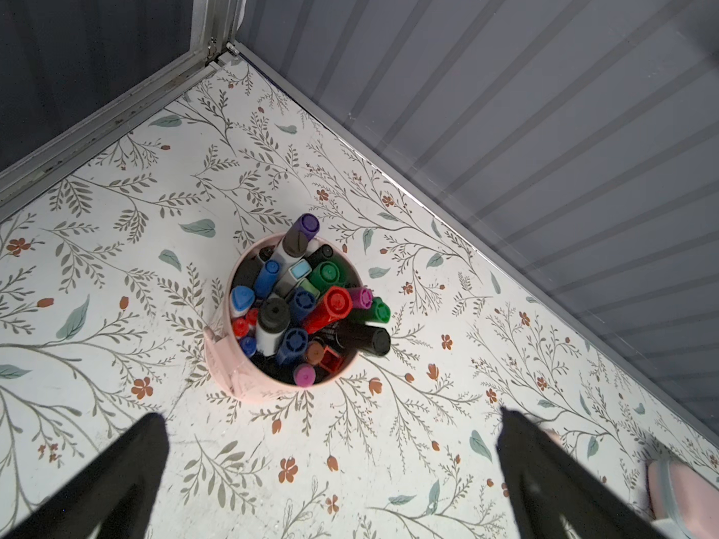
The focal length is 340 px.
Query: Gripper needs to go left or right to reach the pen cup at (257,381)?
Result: left
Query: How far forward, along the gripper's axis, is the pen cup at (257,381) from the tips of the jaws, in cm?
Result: Approximately 7.9 centimeters.
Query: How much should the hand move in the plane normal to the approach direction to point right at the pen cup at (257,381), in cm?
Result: Left 4.2 centimeters / down 7.4 centimeters.
